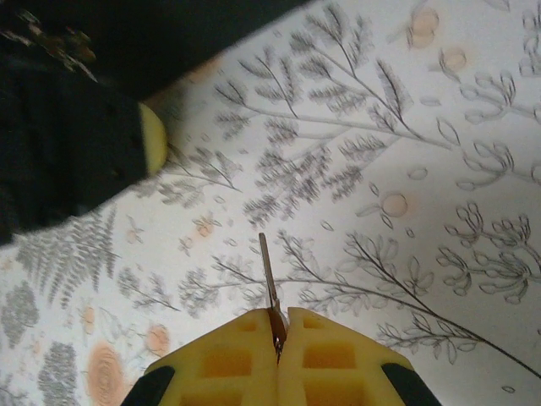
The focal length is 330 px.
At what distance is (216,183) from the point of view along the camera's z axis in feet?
0.563

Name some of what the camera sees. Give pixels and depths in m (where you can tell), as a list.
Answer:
- key [268,274]
- floral tablecloth [389,152]: 0.125 m

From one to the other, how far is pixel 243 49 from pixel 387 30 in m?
0.075

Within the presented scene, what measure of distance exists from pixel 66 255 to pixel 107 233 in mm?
57

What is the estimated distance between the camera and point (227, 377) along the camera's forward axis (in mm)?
60

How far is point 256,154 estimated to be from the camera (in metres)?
0.160

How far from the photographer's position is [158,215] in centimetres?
19.5

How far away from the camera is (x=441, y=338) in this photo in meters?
0.108

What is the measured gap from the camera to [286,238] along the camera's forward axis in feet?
0.474

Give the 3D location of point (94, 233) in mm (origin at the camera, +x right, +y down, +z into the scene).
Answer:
(-126, 21, 231)

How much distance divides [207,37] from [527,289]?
0.564 feet

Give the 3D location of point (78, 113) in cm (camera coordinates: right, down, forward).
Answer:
(-7.5, -3.4, 12.7)

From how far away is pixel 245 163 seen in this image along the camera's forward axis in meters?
0.163

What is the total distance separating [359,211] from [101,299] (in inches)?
7.15

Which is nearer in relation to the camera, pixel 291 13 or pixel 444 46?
pixel 444 46

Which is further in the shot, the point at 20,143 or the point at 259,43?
the point at 259,43

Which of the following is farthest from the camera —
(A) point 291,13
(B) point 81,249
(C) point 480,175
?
(B) point 81,249

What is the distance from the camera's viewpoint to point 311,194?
5.55 inches
